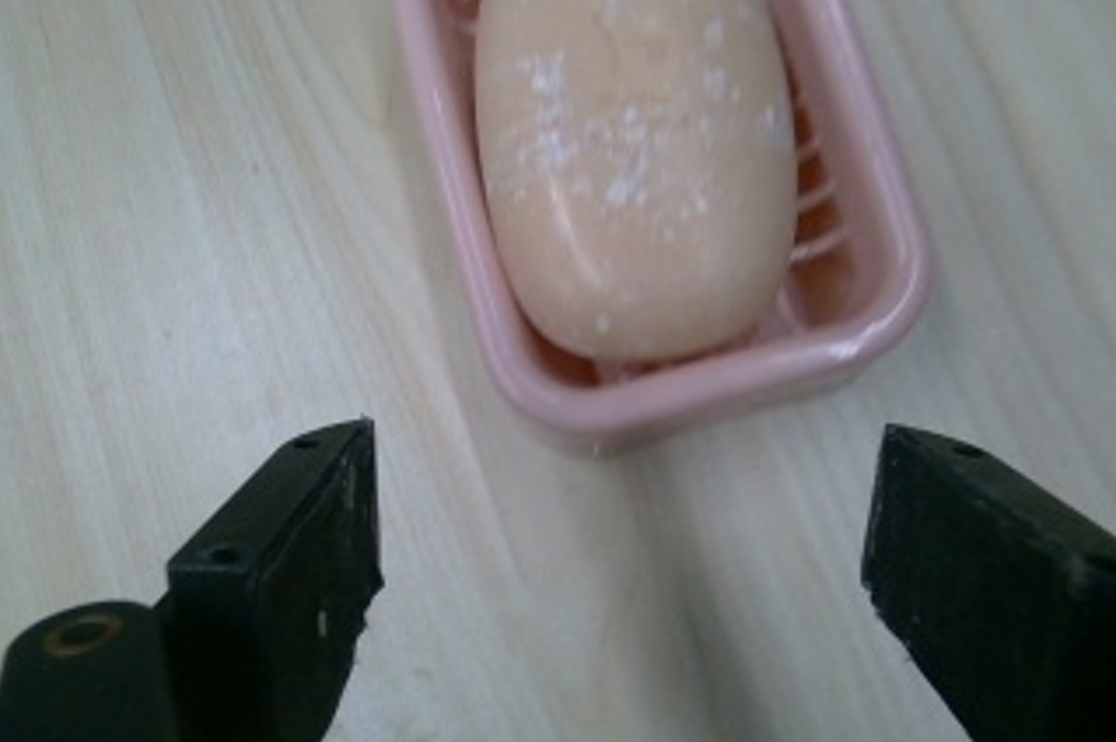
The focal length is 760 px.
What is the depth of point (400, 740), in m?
0.165
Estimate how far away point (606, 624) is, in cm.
16.5
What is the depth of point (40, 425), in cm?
18.1
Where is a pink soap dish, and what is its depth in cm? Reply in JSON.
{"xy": [606, 404], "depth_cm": 13.8}
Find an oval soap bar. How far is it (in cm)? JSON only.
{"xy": [634, 99], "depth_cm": 13.2}
